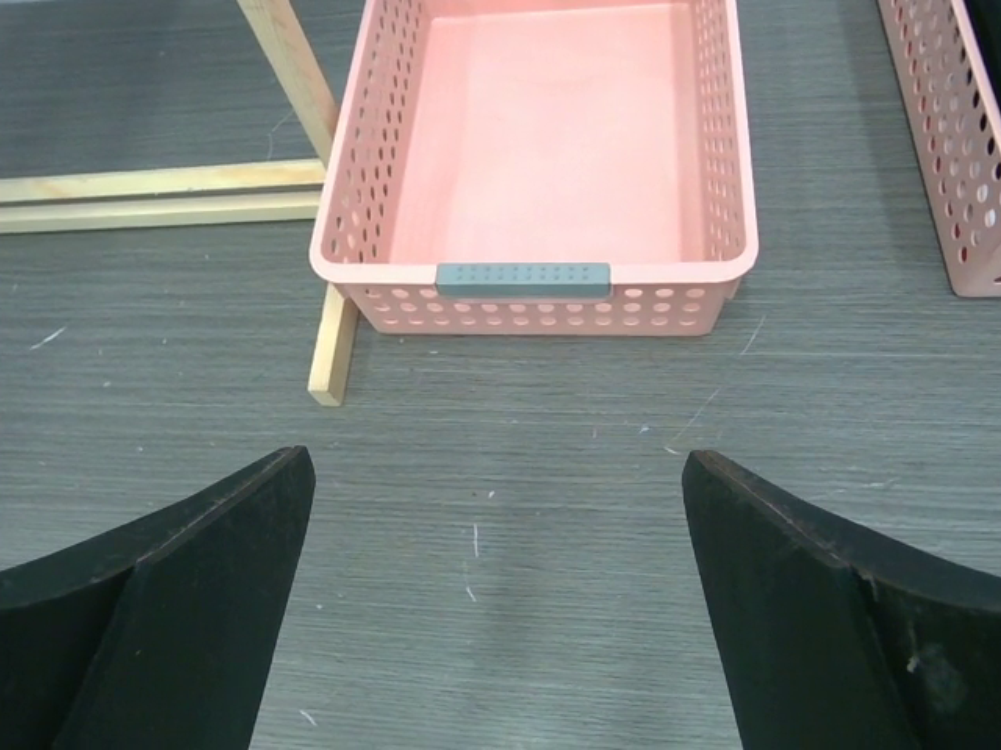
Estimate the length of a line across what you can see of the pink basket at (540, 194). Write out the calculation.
Real span: about 20.8 cm
Edge pixels: (329, 167), (749, 167)
Span in the image = 749 - 329 = 420 px
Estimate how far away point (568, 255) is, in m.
0.40
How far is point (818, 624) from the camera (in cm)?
8.6
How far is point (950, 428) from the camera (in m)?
0.34
